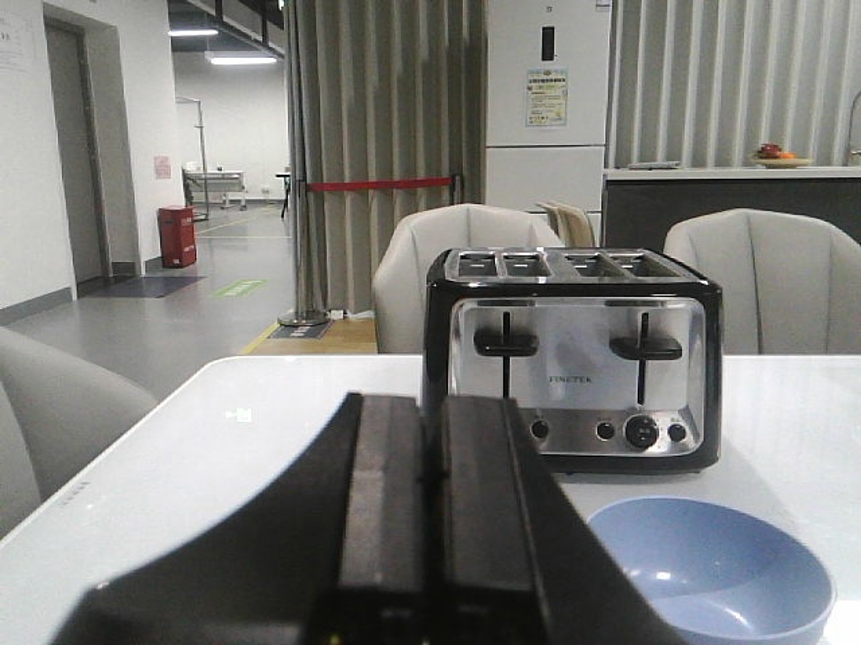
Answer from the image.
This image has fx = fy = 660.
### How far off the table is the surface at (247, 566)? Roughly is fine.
24cm

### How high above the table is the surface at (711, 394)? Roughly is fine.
8cm

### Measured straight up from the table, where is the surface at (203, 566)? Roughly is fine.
24cm

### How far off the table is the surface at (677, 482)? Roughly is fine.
0cm

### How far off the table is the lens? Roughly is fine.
28cm

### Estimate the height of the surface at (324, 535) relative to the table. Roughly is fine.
24cm

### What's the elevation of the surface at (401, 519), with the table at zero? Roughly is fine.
24cm

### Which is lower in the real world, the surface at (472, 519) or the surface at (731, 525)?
the surface at (731, 525)

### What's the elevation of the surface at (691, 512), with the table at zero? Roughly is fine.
5cm

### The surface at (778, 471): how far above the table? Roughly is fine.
0cm

